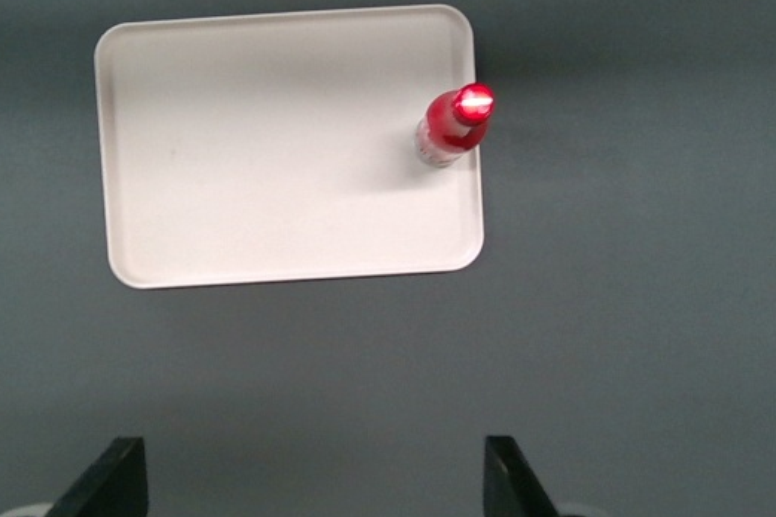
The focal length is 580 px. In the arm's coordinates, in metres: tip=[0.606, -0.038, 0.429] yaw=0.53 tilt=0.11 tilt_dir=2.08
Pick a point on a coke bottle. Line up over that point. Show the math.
Coke bottle: at (456, 127)
Where the gripper would land: (337, 294)
Gap right in the image ≈ 0.096 m
Gap up in the image ≈ 0.141 m
Image right, in the arm's axes = (cos(yaw), sin(yaw)) = (cos(0.53), sin(0.53)) = (0.863, 0.506)
Image up, in the arm's axes = (-sin(yaw), cos(yaw)) = (-0.506, 0.863)
Move = gap right × image right + gap up × image up = 0.096 × (0.863, 0.506) + 0.141 × (-0.506, 0.863) = (0.012, 0.170) m
New position = tip + move = (0.606, -0.038) + (0.012, 0.170) = (0.618, 0.132) m
Length of the move = √(0.012² + 0.170²) = 0.170 m
Lined up already (within 0.02 m)? 0.170 ≥ 0.02, so no
